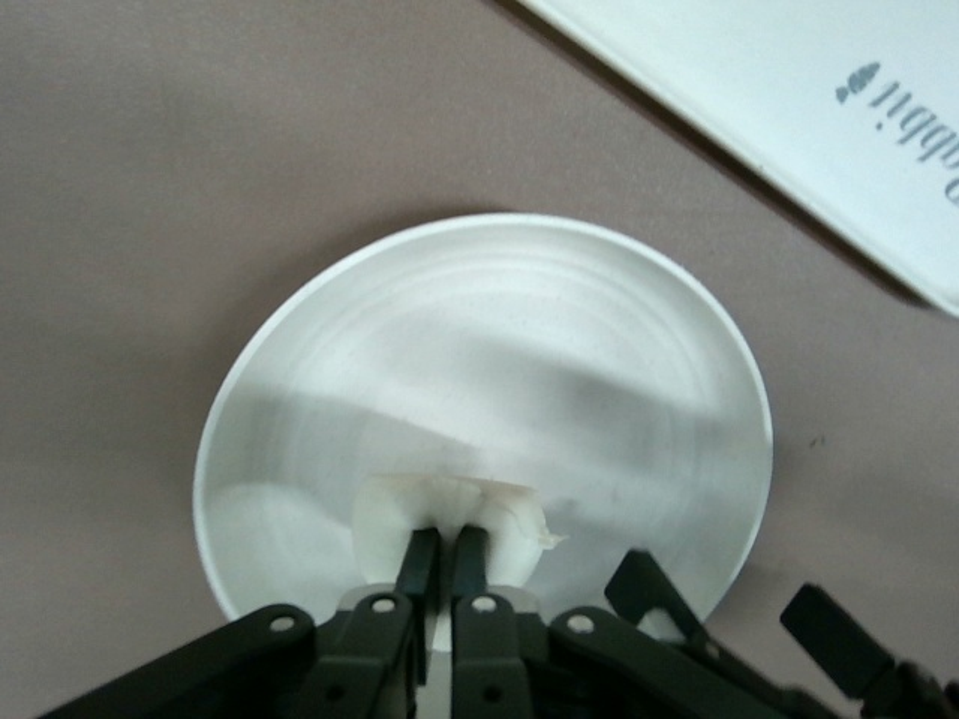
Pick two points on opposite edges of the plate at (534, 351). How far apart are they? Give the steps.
Real size: about 18.2 cm
Edges: (207, 420), (769, 413)
Apparent size = sqrt((769 - 207)^2 + (420 - 413)^2) = 562 px
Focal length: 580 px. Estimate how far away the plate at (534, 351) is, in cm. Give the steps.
Distance from the camera = focal length * real size / apparent size = 580 * 18.2 / 562 = 18.8 cm
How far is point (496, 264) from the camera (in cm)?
18.6
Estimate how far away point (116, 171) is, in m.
0.168
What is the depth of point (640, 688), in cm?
9.5
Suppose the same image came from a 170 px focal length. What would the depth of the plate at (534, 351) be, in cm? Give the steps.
Distance from the camera = focal length * real size / apparent size = 170 * 18.2 / 562 = 5.5 cm
